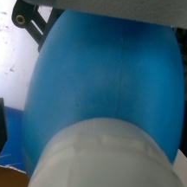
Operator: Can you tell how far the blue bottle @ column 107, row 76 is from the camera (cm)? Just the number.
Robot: 6.8
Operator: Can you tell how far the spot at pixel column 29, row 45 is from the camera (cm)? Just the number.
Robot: 33.9
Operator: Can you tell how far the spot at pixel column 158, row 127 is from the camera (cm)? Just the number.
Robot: 7.2
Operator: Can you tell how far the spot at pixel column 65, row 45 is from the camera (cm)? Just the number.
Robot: 7.2
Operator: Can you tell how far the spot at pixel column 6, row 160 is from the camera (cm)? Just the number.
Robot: 23.3
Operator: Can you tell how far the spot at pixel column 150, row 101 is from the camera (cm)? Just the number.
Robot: 7.1
